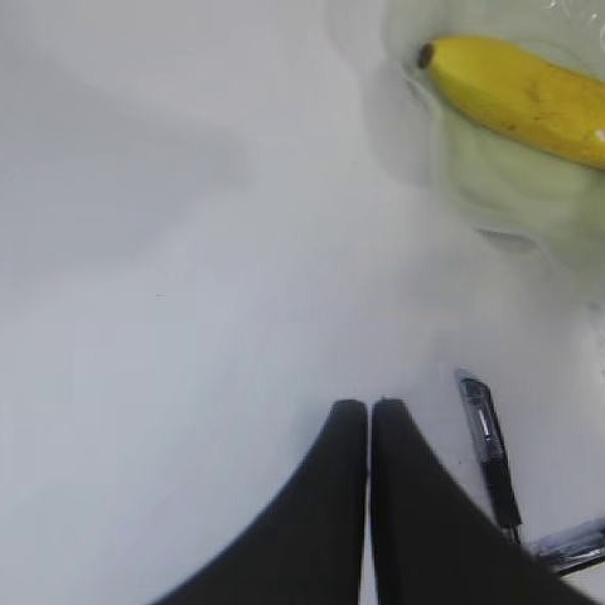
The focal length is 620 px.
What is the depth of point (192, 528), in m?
0.247
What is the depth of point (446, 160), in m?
0.313
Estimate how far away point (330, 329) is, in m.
0.280
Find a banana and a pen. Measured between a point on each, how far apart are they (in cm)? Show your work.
Banana: at (591, 122), depth ≈ 30.4 cm
Pen: at (477, 397), depth ≈ 29.1 cm
Offset across the image ≈ 14.4 cm
Depth offset = 30.4 - 29.1 = 1.3 cm
Total distance = sqrt(offset across the image^2 + depth offset^2) = sqrt(14.4^2 + 1.3^2) = 14.5 cm
